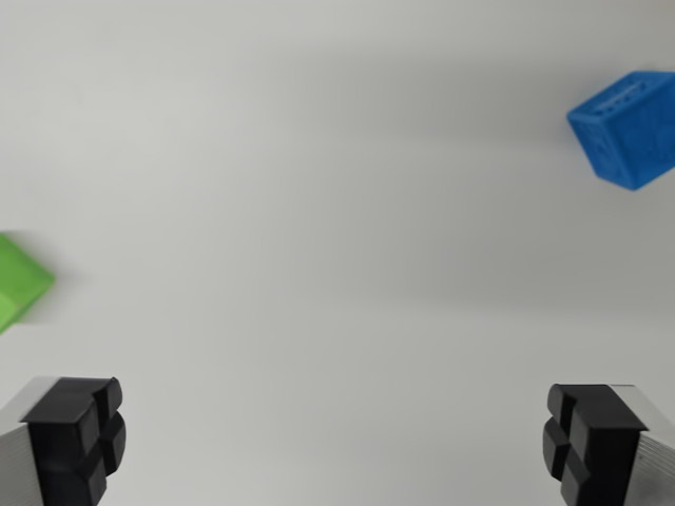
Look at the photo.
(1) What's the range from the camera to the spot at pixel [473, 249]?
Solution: 41 centimetres or so.
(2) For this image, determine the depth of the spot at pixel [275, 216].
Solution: Around 40 centimetres.
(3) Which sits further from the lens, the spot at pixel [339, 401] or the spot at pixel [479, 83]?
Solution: That's the spot at pixel [339, 401].
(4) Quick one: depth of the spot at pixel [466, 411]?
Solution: Roughly 46 centimetres.
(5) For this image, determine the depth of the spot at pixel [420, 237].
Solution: It's roughly 41 centimetres from the lens.
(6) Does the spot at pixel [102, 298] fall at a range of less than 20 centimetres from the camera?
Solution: no
